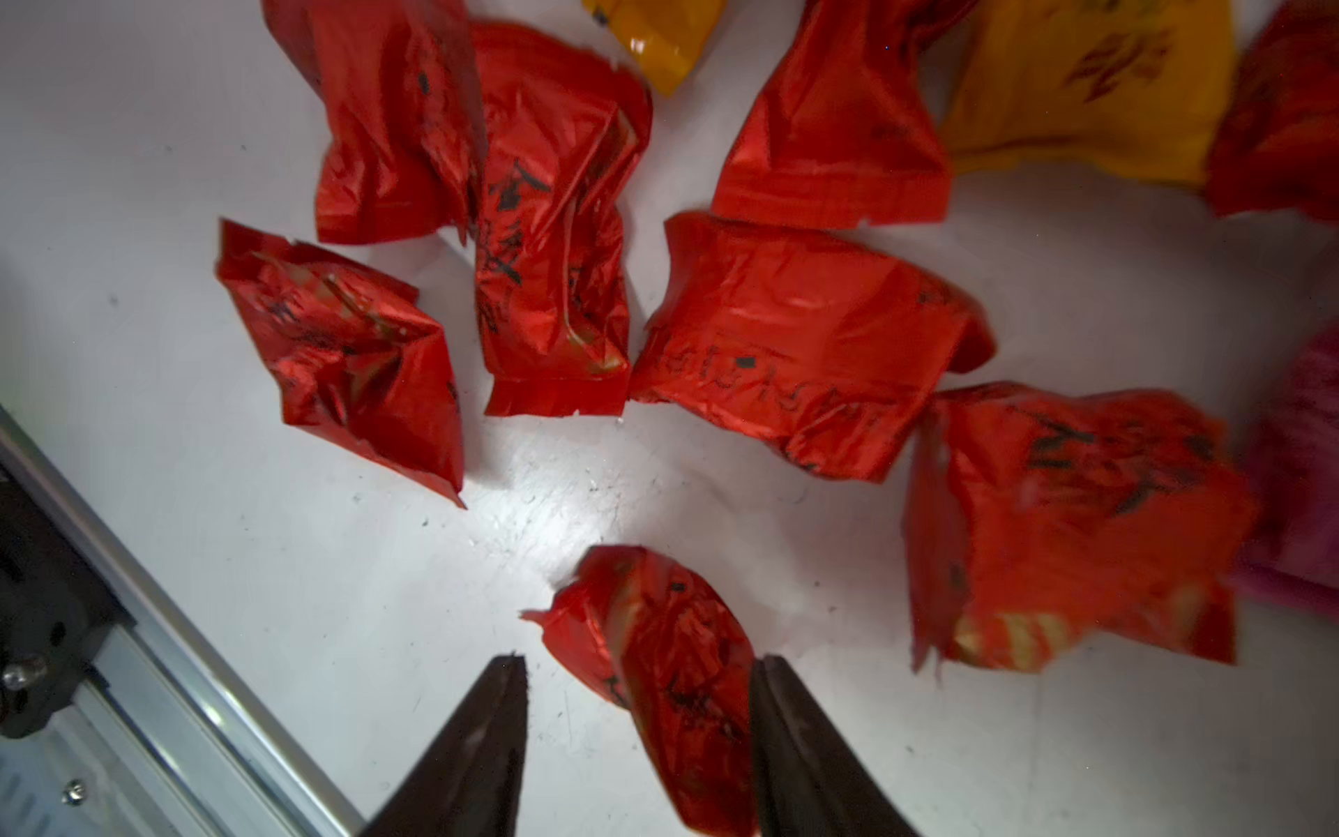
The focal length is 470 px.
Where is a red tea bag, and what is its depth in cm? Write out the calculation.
Location: (565, 109)
Opposite edges: (480, 219), (621, 219)
Span in pixels = 621 - 480 = 141 px
Real span ≈ 4.0 cm
Distance = focal length · real span / span in pixels = 470 · 4.0 / 141 = 13.3 cm
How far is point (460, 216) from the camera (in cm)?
14.4
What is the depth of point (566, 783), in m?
0.15
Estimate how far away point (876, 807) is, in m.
0.06
